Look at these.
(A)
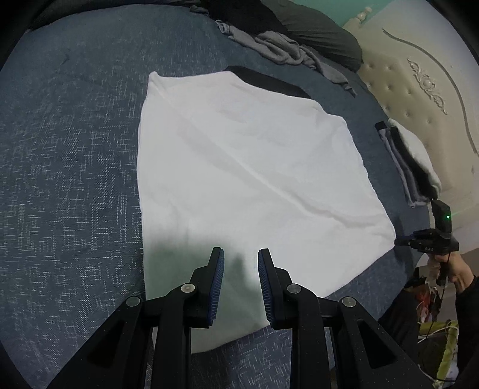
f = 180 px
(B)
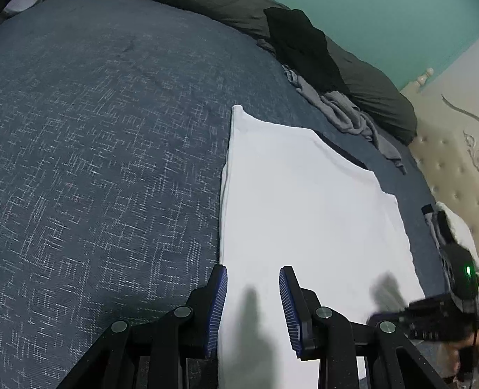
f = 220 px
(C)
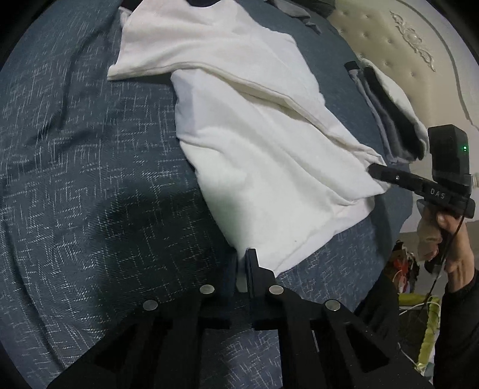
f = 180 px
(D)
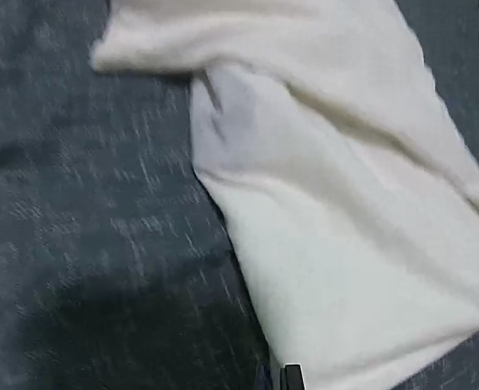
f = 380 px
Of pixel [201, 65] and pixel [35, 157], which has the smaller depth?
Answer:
pixel [35, 157]
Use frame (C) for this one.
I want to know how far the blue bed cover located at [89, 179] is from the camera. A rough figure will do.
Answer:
0.09 m
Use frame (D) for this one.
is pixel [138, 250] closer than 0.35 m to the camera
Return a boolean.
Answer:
true
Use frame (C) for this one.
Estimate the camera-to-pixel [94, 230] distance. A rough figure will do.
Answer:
0.09 m
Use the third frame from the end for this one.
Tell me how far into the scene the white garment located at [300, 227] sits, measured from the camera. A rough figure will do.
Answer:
0.23 m
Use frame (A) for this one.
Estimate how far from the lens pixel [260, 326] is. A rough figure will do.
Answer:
0.16 m
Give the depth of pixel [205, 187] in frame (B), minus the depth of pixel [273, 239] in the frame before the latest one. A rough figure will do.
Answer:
0.06 m
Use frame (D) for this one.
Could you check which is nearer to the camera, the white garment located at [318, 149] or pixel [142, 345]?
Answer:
pixel [142, 345]
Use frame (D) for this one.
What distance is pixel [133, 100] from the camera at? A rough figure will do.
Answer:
0.18 m
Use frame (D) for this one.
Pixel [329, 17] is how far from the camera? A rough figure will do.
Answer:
0.25 m
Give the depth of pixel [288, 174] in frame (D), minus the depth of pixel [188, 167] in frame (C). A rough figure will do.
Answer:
0.04 m
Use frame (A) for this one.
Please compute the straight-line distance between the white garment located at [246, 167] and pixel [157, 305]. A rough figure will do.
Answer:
0.18 m
